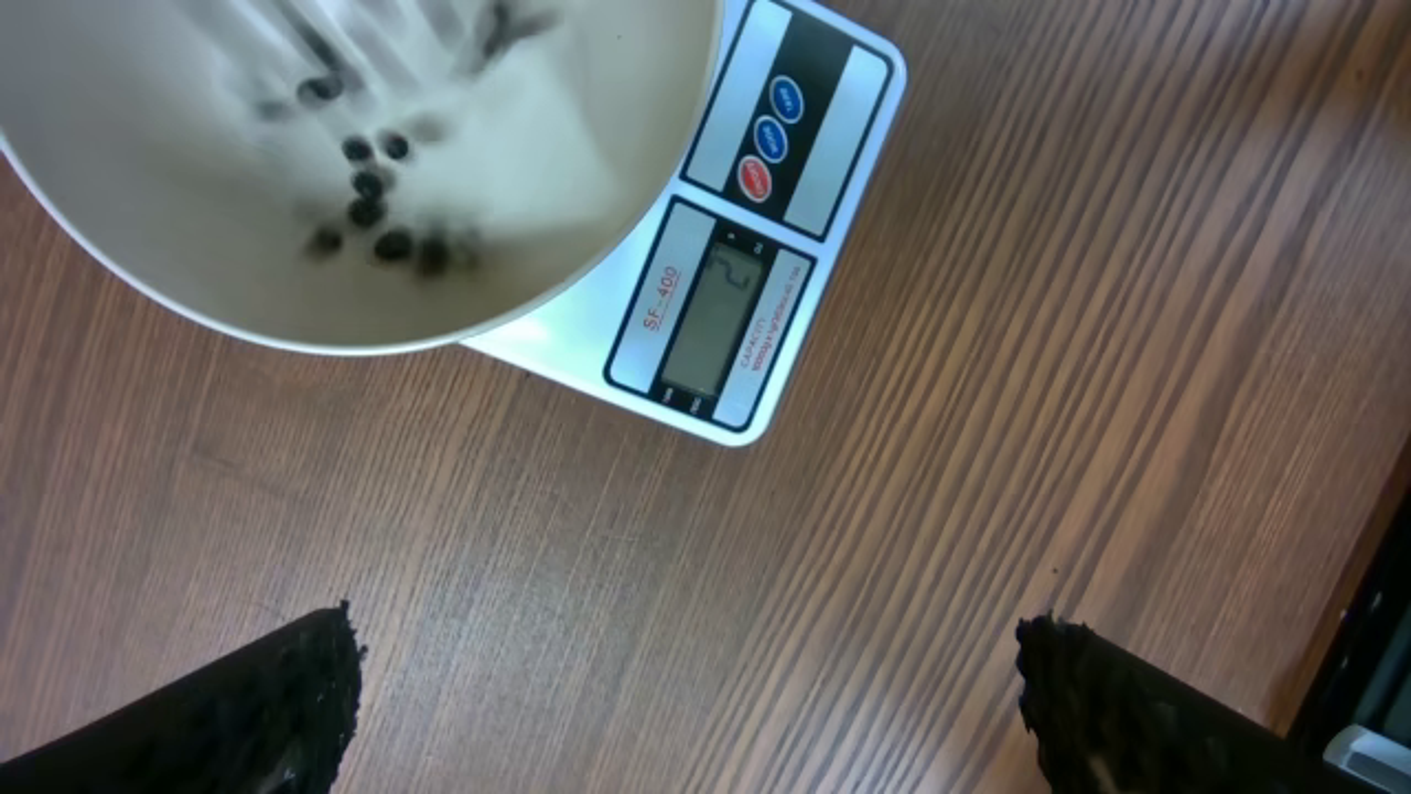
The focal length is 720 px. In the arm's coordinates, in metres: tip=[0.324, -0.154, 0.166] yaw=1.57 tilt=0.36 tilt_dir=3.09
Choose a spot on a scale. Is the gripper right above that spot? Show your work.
Scale: pixel (673, 331)
Spot straight below the gripper: (697, 444)
Error right in the picture ≈ -0.009 m
Error up in the picture ≈ 0.043 m
Picture right, in the arm's axes = (cos(yaw), sin(yaw)) = (cos(1.57), sin(1.57)) = (0.001, 1.000)
Picture up, in the arm's axes = (-sin(yaw), cos(yaw)) = (-1.000, 0.001)
Move = error right · picture right + error up · picture up = -0.009 · (0.001, 1.000) + 0.043 · (-1.000, 0.001) = (-0.043, -0.009) m
Goal = tip + move = (0.324, -0.154) + (-0.043, -0.009) = (0.281, -0.163) m
Distance to move = √((-0.043)² + (-0.009)²) = 0.044 m
Lined up (within 0.02 m)? 0.044 ≥ 0.02, so no
